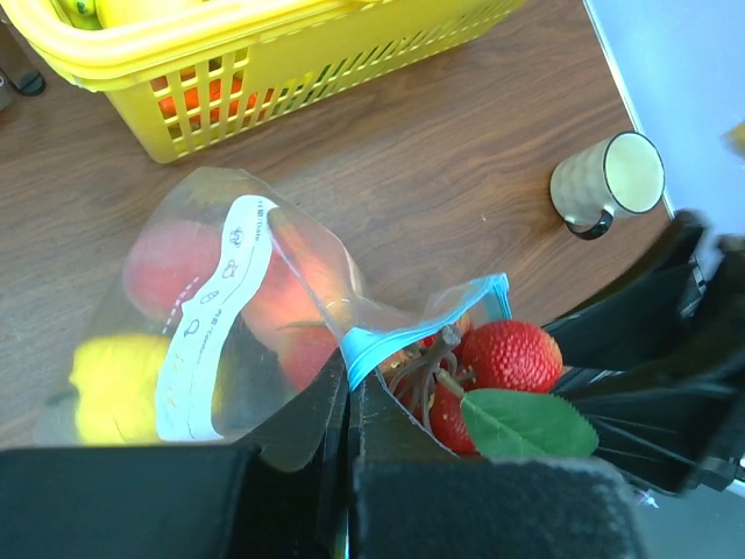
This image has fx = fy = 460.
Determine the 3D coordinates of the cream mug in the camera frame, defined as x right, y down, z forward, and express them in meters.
(0.246, -0.108, 0.472)

